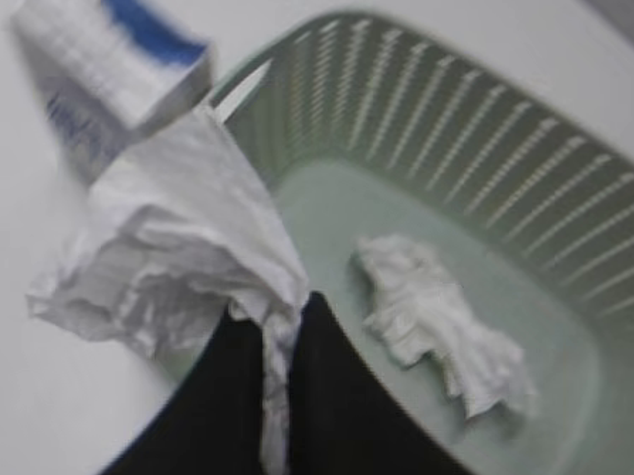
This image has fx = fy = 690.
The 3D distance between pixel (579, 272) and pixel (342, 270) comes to 10 cm.
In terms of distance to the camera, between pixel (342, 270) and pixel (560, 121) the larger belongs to pixel (342, 270).
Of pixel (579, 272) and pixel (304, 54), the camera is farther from pixel (579, 272).
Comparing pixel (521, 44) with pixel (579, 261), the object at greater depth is pixel (521, 44).
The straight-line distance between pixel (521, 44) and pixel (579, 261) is 13 cm.
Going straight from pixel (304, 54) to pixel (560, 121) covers 10 cm.
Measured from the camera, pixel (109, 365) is 30 cm away.
